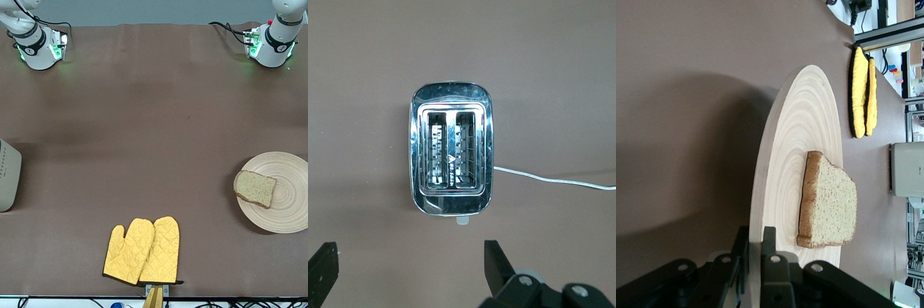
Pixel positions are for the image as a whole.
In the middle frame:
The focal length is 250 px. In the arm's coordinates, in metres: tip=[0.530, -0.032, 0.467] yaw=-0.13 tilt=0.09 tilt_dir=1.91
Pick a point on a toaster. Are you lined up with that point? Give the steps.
Toaster: pixel (452, 158)
Spot straight below the gripper: (426, 181)
Gap right in the image ≈ 0.047 m
Gap up in the image ≈ 0.043 m
Image right, in the arm's axes = (cos(yaw), sin(yaw)) = (cos(-0.13), sin(-0.13)) = (0.992, -0.130)
Image up, in the arm's axes = (-sin(yaw), cos(yaw)) = (0.130, 0.992)
Move = gap right × image right + gap up × image up = 0.047 × (0.992, -0.130) + 0.043 × (0.130, 0.992) = (0.052, 0.037) m
Goal = tip + move = (0.530, -0.032) + (0.052, 0.037) = (0.582, 0.005) m
Length of the move = √(0.052² + 0.037²) = 0.064 m
Lined up (within 0.02 m)? 0.064 ≥ 0.02, so no
